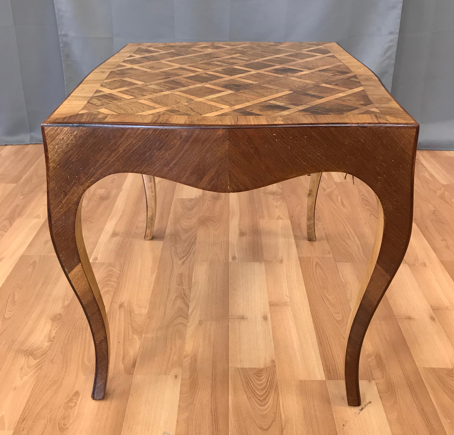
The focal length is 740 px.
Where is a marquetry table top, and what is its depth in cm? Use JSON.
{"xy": [231, 85], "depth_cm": 113.2}
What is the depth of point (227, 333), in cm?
129.1
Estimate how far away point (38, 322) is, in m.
1.316
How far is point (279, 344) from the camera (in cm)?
126.1
